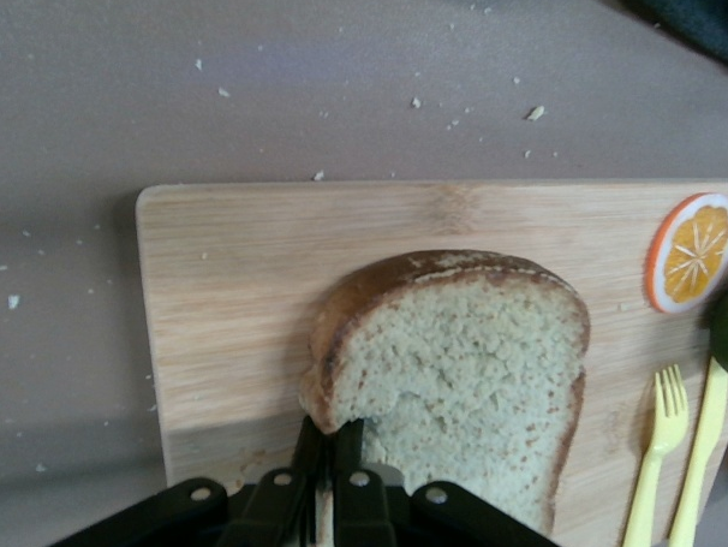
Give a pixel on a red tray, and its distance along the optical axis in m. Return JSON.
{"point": null, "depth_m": null}

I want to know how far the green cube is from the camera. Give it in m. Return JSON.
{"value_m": null}

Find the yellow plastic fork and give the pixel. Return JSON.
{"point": [654, 468]}

